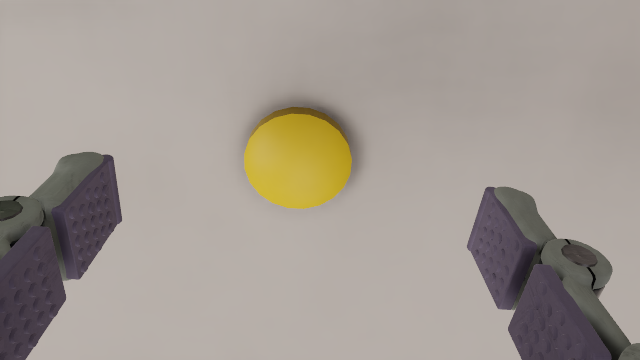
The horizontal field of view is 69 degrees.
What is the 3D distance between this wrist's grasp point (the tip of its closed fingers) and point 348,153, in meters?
0.054

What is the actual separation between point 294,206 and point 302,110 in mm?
42

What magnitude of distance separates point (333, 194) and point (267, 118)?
42 mm

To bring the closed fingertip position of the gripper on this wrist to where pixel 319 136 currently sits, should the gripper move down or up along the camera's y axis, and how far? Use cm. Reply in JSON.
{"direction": "up", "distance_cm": 2.3}

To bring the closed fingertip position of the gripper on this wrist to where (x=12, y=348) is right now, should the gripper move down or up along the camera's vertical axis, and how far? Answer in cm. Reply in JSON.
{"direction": "down", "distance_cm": 2.7}

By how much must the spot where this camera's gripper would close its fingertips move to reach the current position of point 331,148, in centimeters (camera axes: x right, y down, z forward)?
(1.0, -1.9, 4.3)

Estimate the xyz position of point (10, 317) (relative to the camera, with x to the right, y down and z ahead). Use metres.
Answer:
(-0.059, 0.026, 0.090)

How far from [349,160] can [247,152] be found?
0.041 metres

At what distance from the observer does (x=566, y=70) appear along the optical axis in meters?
0.179

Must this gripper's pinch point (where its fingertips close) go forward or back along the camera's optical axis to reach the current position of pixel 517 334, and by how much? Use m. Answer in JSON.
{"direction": "back", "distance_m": 0.027}

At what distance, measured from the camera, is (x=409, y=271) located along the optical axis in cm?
22.9

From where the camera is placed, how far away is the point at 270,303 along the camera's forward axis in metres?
0.239

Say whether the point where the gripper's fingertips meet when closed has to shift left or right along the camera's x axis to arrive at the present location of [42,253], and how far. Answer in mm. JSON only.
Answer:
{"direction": "left", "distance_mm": 53}

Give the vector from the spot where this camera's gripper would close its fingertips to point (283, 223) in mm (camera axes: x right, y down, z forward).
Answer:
(-11, 14, 74)

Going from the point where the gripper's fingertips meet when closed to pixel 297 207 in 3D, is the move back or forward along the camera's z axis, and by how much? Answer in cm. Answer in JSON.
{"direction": "forward", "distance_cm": 6.0}

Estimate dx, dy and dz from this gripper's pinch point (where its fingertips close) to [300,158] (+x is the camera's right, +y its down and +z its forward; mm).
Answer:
(-2, -15, 44)

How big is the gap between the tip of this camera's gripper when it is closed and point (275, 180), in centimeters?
5.1

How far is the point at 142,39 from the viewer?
0.172m

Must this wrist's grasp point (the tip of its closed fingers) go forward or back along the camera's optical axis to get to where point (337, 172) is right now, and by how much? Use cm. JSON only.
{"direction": "forward", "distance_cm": 4.8}

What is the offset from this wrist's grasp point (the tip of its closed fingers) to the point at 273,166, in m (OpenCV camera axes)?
(-0.013, -0.012, 0.046)
